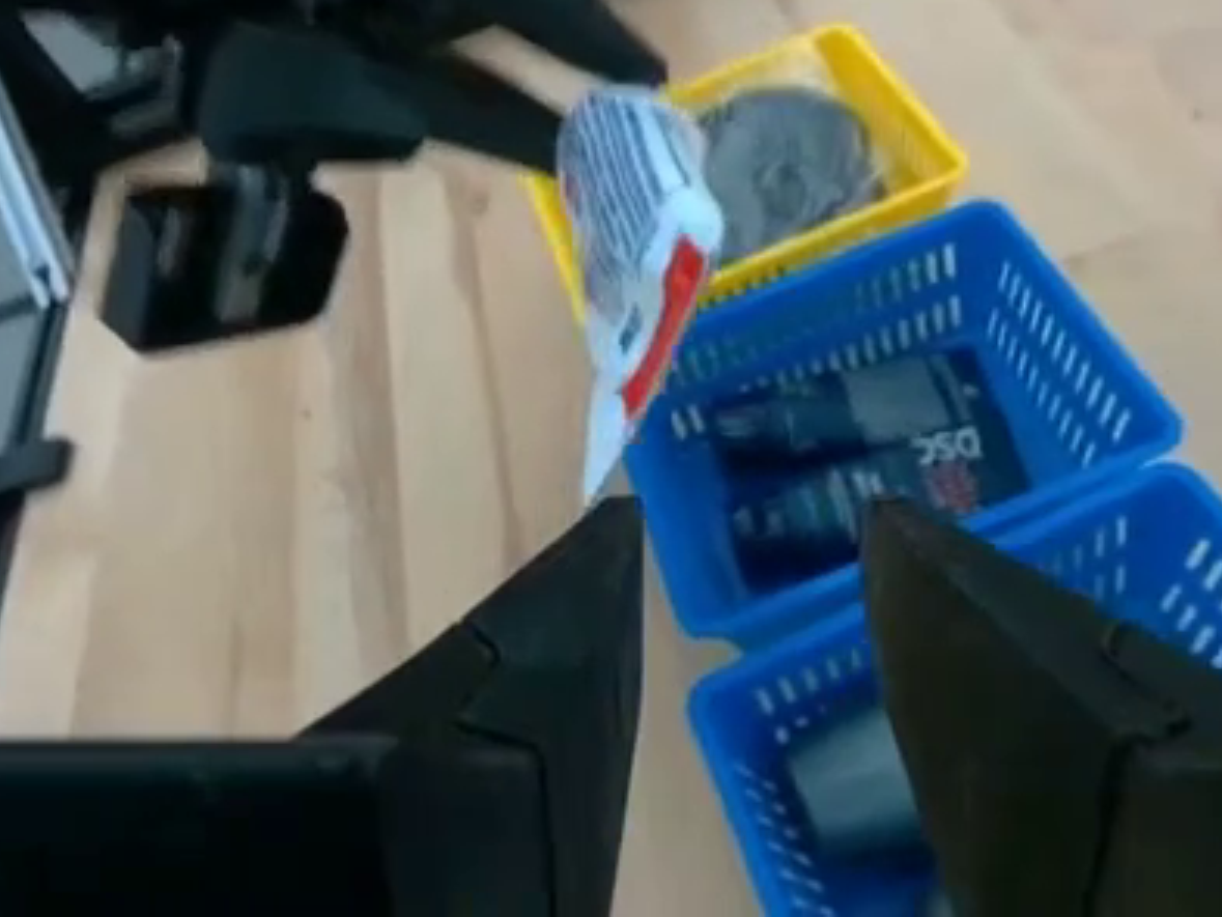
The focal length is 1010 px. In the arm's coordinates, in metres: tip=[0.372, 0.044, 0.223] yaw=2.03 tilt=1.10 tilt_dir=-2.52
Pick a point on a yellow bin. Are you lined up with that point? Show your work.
Yellow bin: pixel (822, 57)
Going straight down, the gripper lands: below the picture
Error right in the picture: about 0.017 m
Error up in the picture: about 0.323 m
Picture right, in the arm's axes = (cos(yaw), sin(yaw)) = (cos(2.03), sin(2.03)) = (-0.443, 0.896)
Picture up, in the arm's axes = (-sin(yaw), cos(yaw)) = (-0.896, -0.443)
Move = error right * picture right + error up * picture up = 0.017 * (-0.443, 0.896) + 0.323 * (-0.896, -0.443) = (-0.297, -0.128) m
Goal = tip + move = (0.372, 0.044) + (-0.297, -0.128) = (0.075, -0.084) m
Distance to move = sqrt((-0.297)^2 + (-0.128)^2) = 0.323 m
Lined up (within 0.02 m)? 0.323 >= 0.02, so no
